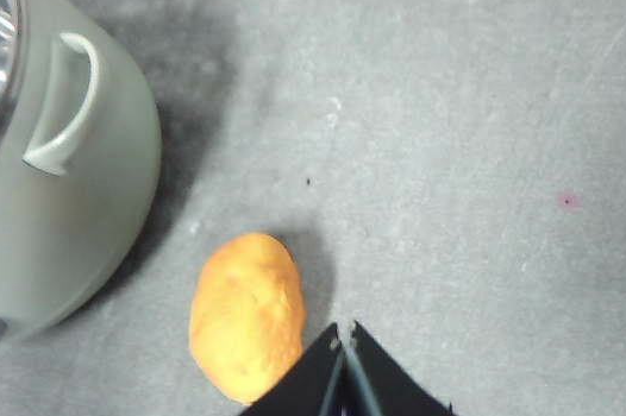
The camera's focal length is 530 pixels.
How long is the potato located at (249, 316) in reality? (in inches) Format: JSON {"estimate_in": 3.7}
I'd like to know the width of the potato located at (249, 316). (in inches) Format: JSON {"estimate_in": 2.5}
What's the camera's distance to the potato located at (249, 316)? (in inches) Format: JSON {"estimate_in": 11.1}
